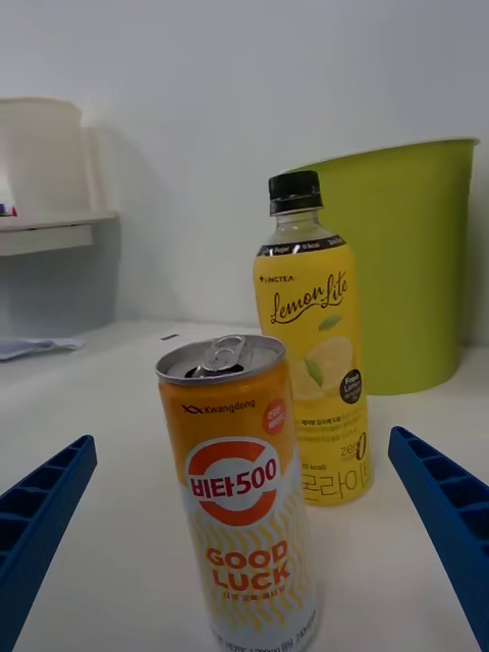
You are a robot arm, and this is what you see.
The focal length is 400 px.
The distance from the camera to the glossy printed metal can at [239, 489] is 14.2 centimeters.
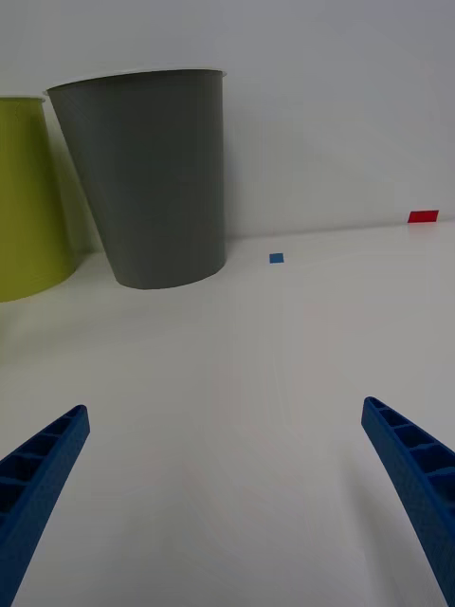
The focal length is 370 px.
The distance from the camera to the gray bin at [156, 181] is 39.8 centimeters.
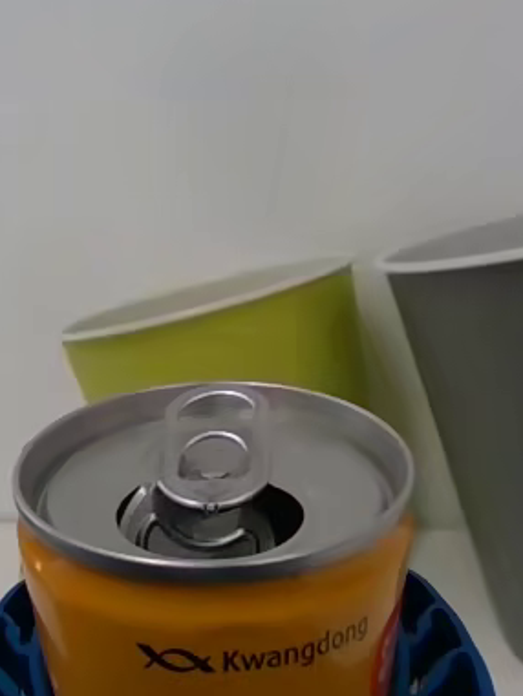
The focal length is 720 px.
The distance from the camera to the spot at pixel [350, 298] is 43.7 centimeters.
